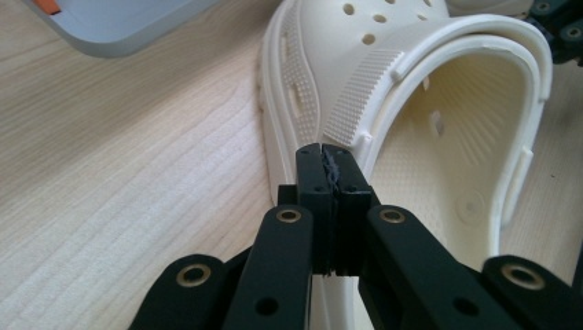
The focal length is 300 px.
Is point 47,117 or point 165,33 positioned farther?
point 165,33

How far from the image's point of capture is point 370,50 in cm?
13.0

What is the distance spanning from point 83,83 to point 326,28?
13.3 centimetres

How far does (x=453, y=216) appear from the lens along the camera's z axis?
184mm

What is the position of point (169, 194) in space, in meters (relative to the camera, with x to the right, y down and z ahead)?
(-0.062, 0.015, 0.152)

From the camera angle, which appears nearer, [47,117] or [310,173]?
[310,173]

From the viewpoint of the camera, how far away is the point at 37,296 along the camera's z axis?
0.124 m

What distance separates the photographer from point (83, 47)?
6.31 inches

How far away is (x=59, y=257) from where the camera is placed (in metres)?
0.130

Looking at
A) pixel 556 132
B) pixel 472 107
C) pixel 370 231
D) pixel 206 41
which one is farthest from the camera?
pixel 556 132

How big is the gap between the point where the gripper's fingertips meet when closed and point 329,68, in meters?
0.057

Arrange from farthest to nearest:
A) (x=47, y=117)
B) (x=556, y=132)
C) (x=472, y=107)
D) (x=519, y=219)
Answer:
1. (x=556, y=132)
2. (x=519, y=219)
3. (x=472, y=107)
4. (x=47, y=117)

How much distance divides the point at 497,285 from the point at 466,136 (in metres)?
0.142

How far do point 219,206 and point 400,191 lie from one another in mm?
113

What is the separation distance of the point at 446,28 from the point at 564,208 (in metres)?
0.221

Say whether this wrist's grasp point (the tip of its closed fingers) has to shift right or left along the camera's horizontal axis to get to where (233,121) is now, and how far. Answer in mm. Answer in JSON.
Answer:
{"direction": "left", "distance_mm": 44}

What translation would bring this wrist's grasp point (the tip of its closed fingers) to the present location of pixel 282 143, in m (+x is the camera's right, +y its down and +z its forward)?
(-0.015, -0.013, 0.048)

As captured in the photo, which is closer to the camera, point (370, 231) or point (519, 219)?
point (370, 231)

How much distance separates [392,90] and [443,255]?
0.065m

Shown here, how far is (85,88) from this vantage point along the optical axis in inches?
6.23

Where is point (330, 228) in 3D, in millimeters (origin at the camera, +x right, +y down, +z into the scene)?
(11, 18, 82)

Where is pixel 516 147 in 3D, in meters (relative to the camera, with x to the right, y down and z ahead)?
(0.118, -0.009, 0.156)

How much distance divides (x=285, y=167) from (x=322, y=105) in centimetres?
3.7

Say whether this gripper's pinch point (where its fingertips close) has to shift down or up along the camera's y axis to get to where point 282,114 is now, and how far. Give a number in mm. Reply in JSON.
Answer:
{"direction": "up", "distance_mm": 29}

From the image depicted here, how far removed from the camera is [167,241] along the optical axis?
0.144 metres

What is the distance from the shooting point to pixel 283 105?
0.162 metres

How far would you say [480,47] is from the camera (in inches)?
4.43
